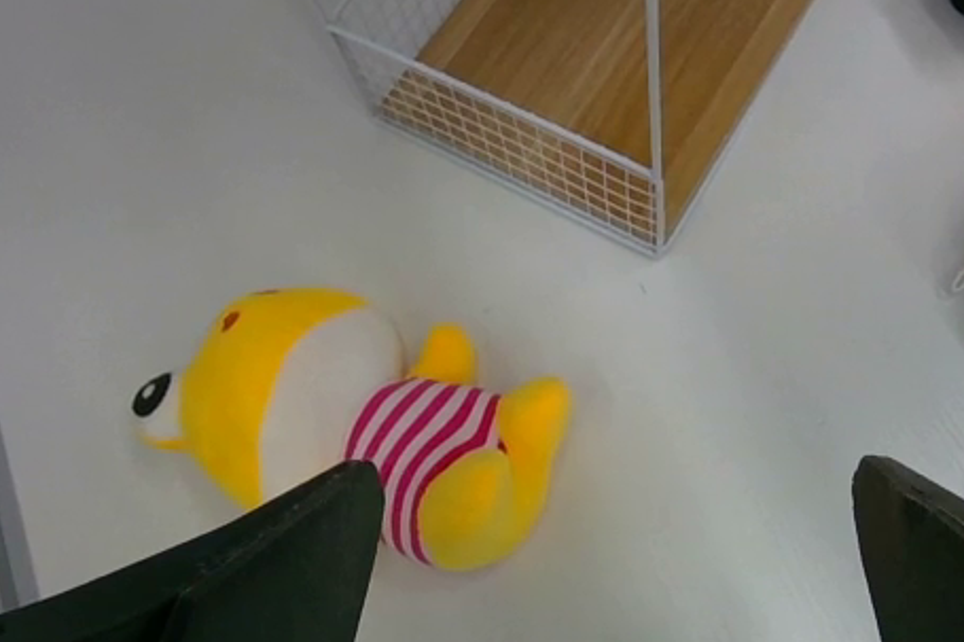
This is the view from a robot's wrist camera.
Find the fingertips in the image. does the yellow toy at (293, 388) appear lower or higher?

higher

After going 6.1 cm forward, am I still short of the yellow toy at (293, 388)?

yes

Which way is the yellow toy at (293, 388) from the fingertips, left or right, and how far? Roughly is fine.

14 cm left

